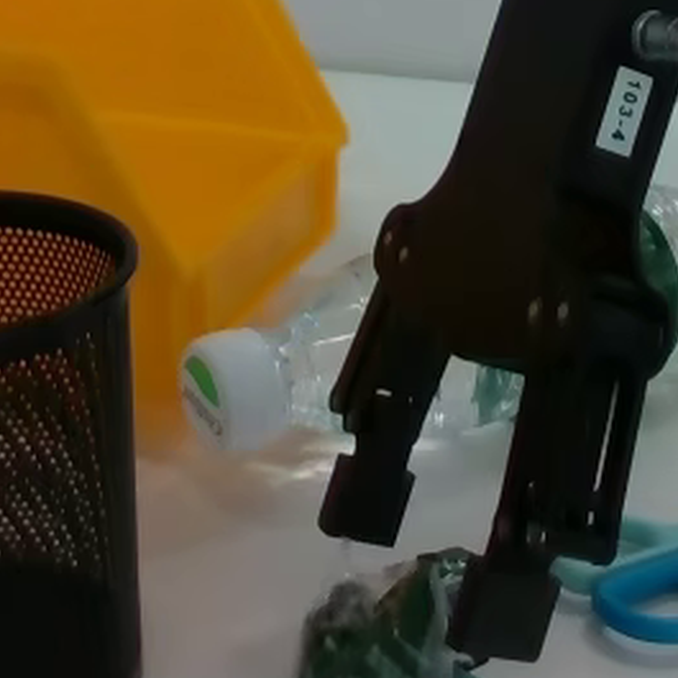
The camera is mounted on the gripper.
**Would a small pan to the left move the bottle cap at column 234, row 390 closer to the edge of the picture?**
No.

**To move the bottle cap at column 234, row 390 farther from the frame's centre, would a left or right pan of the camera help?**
Right.

